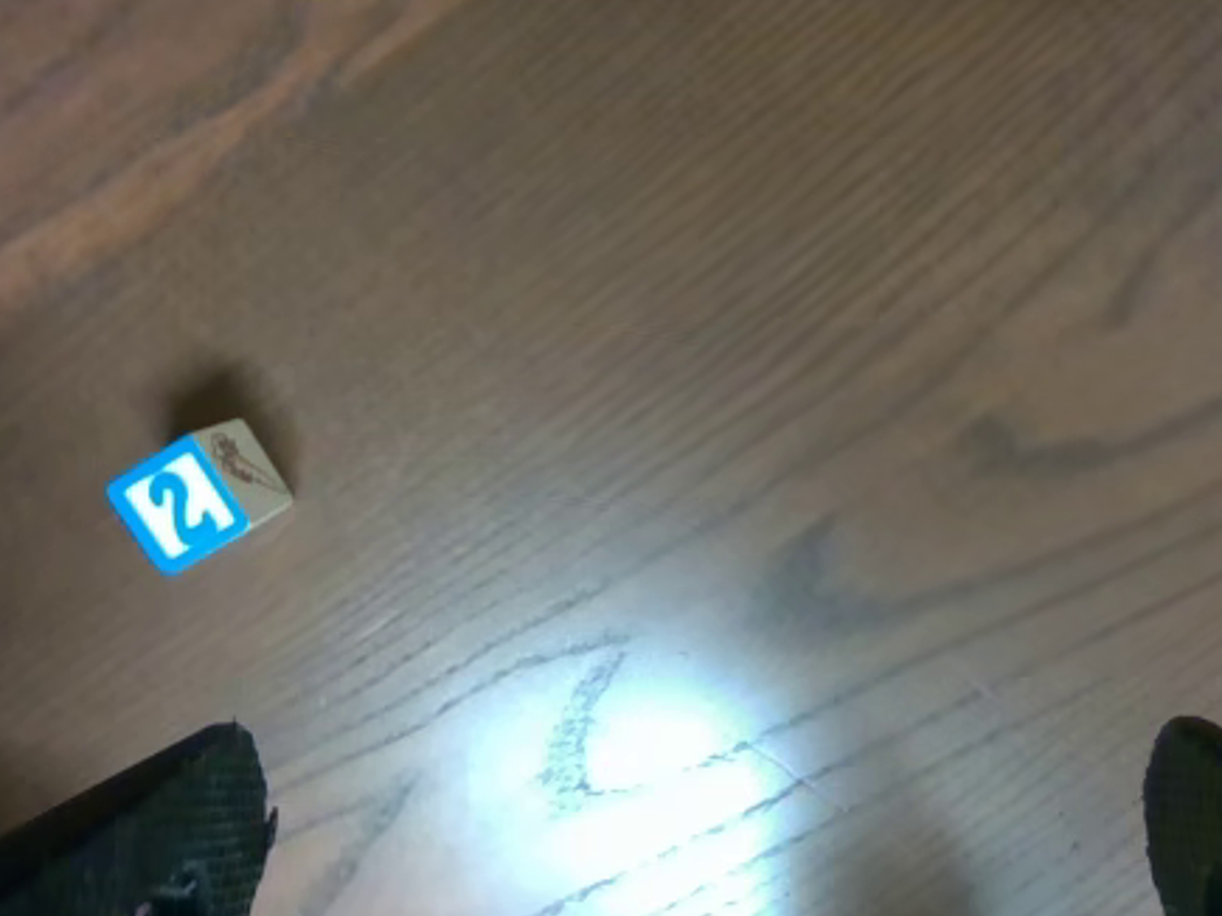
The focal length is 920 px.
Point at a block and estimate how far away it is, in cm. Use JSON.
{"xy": [203, 493], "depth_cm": 24.4}
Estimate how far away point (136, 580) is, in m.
0.280
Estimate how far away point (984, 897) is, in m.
0.304
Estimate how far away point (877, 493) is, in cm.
27.7
